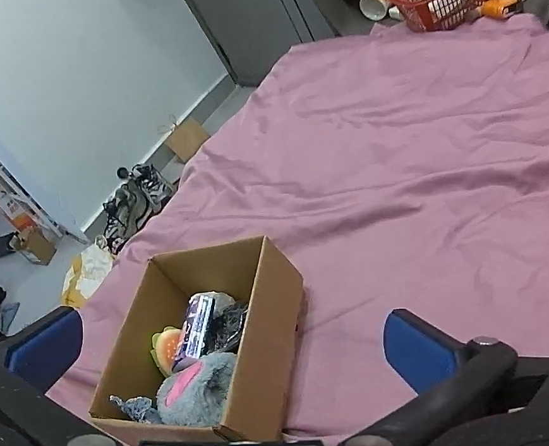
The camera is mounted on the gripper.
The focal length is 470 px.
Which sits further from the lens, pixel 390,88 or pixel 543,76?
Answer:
Pixel 390,88 is the more distant one.
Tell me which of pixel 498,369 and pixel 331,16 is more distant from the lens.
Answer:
The farther one is pixel 331,16.
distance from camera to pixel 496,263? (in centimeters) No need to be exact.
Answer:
It's 40 cm away.
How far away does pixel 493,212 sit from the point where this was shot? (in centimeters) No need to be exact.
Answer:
Depth: 44 cm.
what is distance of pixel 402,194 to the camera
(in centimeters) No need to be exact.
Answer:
That's 50 cm.
